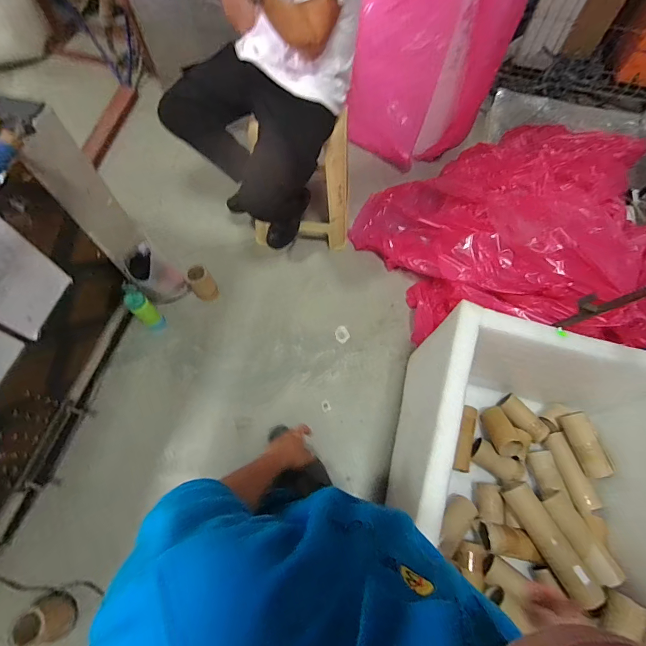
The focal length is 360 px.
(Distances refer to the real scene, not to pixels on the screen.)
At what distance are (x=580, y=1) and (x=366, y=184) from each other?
52.55 inches

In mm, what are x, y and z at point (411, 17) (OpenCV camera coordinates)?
(343, -1189, 1384)

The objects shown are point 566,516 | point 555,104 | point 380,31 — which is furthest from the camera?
point 555,104

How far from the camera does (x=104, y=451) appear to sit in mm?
1309

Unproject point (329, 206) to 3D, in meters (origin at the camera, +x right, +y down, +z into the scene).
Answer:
(0.025, -0.480, 1.461)

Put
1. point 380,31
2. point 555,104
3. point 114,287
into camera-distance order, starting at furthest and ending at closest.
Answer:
point 555,104 → point 380,31 → point 114,287

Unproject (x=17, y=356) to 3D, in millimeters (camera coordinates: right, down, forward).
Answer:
(-844, 92, 985)

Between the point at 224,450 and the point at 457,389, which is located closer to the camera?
the point at 457,389

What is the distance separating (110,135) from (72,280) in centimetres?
130.7

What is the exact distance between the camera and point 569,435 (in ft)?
3.86

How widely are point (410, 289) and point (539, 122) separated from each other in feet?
4.61

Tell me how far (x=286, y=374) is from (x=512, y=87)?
2192mm

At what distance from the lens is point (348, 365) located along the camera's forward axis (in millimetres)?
1433

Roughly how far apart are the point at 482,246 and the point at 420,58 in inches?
32.80

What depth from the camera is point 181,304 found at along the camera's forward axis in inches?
58.51

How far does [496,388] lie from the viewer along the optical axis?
4.297 feet

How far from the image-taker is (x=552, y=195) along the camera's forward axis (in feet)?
4.61

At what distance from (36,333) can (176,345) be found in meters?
0.49

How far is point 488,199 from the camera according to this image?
1.52 m

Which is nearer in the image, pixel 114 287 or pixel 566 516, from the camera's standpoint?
pixel 566 516

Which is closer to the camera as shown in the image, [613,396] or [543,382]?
[613,396]

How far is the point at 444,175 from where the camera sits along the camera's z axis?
1.78 m

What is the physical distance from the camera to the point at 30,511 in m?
1.19
